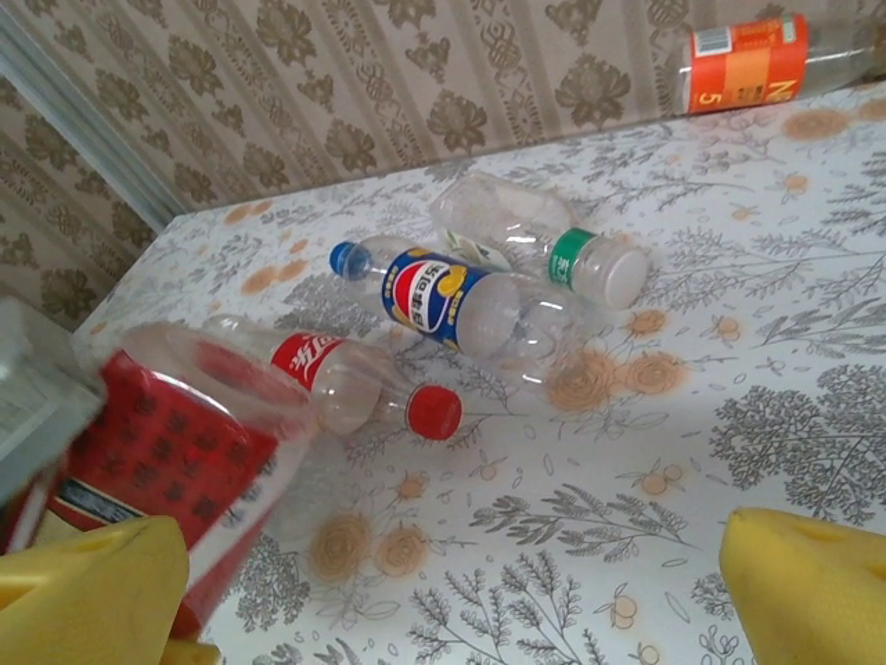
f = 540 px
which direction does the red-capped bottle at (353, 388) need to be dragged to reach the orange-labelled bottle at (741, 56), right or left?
Right.
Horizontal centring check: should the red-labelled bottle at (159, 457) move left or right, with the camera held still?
Right.
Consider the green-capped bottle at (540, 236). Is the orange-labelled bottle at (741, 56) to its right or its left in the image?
Right.
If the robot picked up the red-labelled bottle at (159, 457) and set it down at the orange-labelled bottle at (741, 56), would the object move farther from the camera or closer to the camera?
Farther.
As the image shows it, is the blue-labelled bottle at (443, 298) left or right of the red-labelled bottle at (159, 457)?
Right.
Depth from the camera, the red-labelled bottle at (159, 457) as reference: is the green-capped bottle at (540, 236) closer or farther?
Farther.
